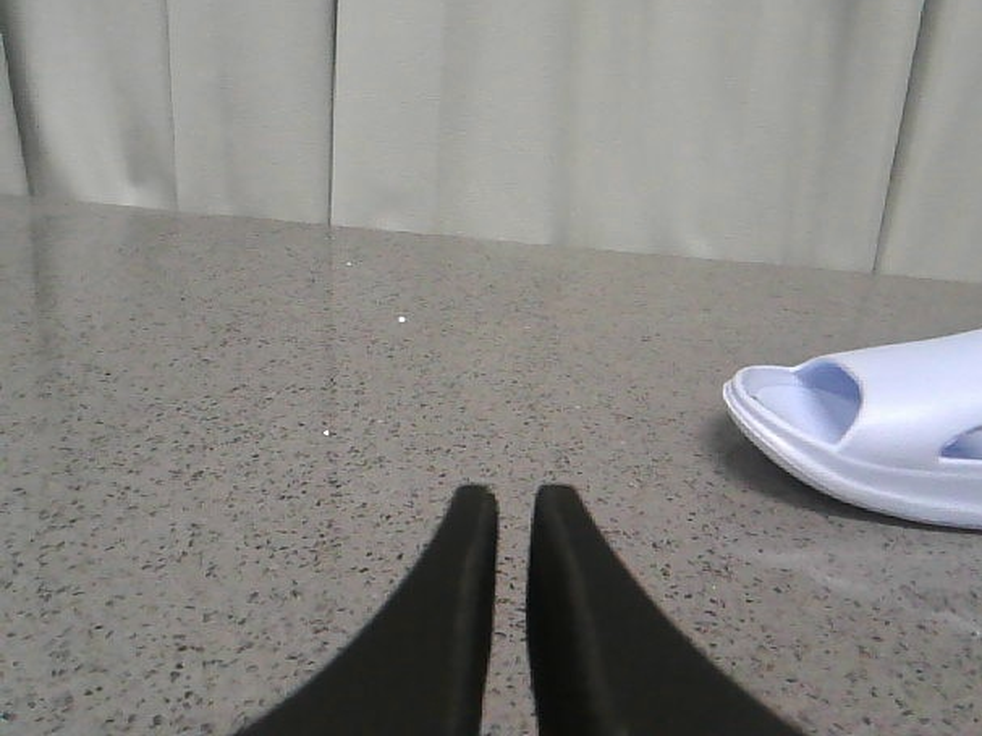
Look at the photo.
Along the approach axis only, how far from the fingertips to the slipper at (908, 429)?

around 16.1 centimeters

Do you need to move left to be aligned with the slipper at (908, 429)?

no

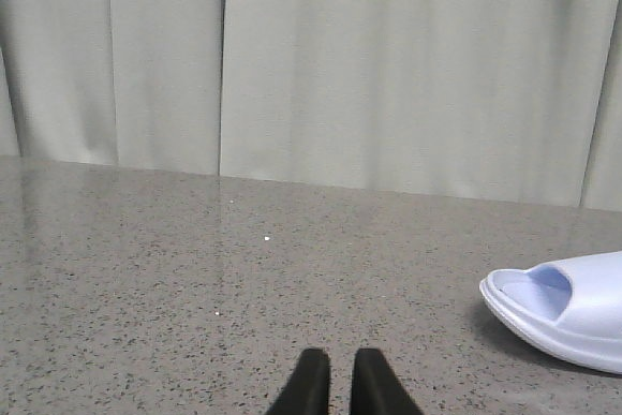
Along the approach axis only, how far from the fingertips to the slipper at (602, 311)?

around 16.1 centimeters

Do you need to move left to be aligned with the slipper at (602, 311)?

no

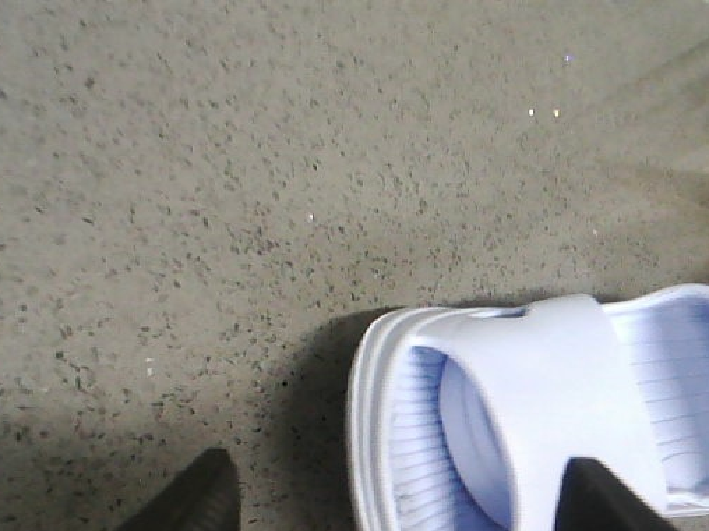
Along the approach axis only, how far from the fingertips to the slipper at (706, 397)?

around 18.0 centimeters

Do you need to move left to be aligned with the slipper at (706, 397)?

no

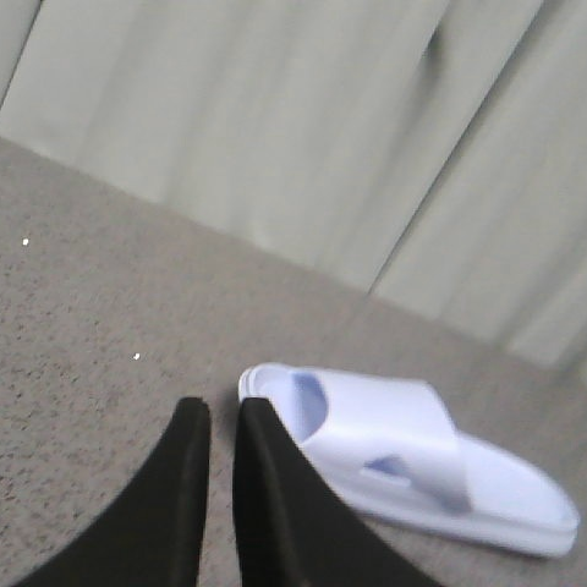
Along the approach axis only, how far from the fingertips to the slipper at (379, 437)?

around 18.2 centimeters

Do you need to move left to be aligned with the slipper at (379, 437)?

no

